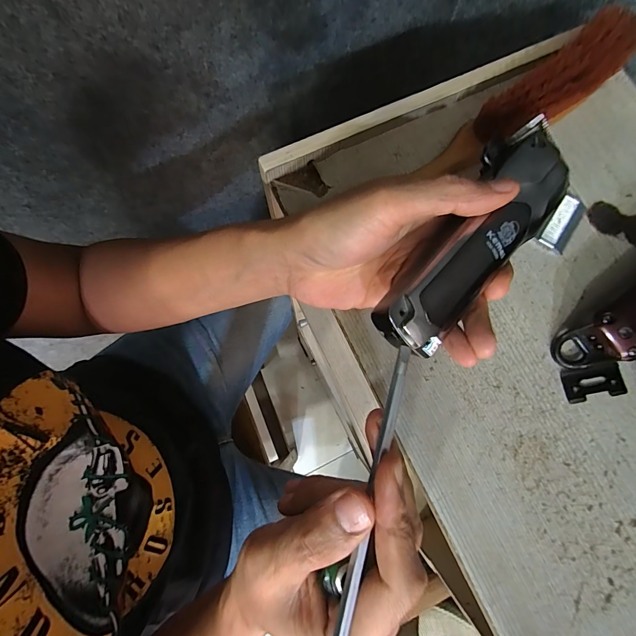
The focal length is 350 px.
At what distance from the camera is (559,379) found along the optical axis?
240 mm

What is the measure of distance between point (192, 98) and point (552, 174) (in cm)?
43.3

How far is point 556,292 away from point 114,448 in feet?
1.238

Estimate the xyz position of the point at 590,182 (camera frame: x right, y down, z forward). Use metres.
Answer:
(0.210, -0.104, 0.270)

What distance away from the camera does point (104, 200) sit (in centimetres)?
52.7

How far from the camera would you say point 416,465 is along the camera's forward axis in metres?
0.228

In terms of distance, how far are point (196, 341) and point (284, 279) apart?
1.181 ft

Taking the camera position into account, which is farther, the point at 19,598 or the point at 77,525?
the point at 77,525

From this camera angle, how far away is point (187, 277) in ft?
0.874

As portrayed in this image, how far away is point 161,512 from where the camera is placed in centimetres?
36.6

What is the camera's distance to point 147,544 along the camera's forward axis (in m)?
0.345

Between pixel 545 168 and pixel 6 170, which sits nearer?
pixel 545 168

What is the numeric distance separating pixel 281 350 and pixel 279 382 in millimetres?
103

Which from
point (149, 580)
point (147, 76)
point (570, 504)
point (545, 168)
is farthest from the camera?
point (147, 76)

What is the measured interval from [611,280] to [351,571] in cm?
26.0

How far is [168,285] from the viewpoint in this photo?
28.0 cm

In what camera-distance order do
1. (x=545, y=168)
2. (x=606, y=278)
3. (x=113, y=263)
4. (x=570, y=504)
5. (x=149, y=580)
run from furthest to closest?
(x=149, y=580) → (x=113, y=263) → (x=606, y=278) → (x=570, y=504) → (x=545, y=168)

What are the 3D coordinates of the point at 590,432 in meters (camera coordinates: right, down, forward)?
(0.181, 0.076, 0.232)

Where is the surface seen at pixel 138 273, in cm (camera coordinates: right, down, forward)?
(-15.0, -3.7, 29.3)

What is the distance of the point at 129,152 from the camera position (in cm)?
47.5

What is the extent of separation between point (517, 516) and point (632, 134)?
1.000 feet

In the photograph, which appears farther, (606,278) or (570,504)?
(606,278)

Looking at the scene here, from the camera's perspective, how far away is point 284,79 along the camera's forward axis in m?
0.488
